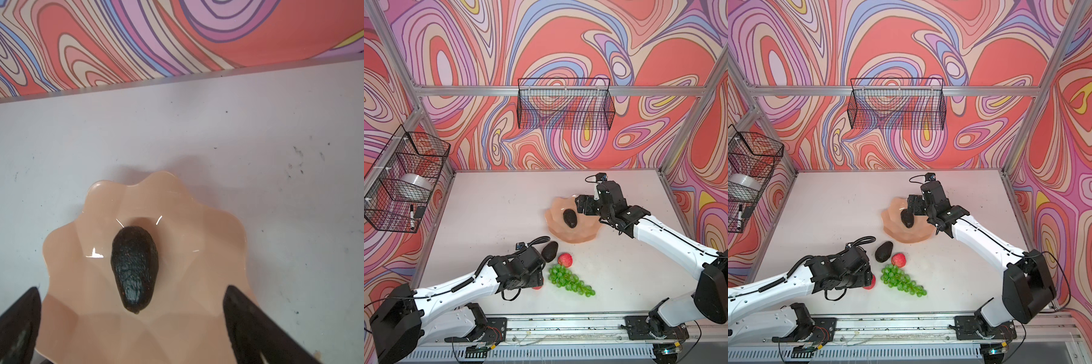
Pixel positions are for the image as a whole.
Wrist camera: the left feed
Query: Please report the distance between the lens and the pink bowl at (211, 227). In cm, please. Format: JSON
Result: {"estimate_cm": 25.1}
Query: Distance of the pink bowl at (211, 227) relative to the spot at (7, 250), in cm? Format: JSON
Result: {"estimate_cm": 34.3}
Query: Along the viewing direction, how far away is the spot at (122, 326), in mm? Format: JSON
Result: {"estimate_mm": 245}
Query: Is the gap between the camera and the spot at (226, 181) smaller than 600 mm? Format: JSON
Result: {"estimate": true}
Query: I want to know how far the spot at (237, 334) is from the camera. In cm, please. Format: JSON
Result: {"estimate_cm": 9.1}
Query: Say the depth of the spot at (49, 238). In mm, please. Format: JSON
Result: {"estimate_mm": 234}
